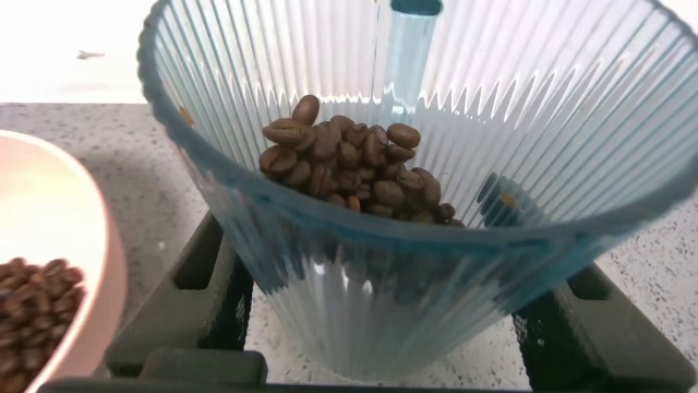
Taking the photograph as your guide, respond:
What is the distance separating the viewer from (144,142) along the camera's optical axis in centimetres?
25.0

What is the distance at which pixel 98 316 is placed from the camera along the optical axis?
132 mm

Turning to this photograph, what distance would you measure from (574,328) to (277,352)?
0.15 m

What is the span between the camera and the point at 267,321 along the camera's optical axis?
196mm

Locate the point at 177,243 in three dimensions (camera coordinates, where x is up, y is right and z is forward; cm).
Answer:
(-2.7, -10.3, 21.4)

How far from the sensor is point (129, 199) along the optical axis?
226 millimetres

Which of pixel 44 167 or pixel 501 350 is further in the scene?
pixel 501 350

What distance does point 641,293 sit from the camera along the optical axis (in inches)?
8.89

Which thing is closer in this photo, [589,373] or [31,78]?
[589,373]

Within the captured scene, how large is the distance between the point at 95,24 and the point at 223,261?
22.8 cm

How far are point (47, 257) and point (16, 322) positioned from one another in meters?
0.04

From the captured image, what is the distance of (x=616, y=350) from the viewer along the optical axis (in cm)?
6.8

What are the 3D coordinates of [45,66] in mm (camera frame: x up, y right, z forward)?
(93, -209, 243)

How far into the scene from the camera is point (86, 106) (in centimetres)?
26.3

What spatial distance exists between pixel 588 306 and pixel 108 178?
0.870 ft

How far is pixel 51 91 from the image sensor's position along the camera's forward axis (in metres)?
0.26

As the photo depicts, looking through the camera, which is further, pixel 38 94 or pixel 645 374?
pixel 38 94
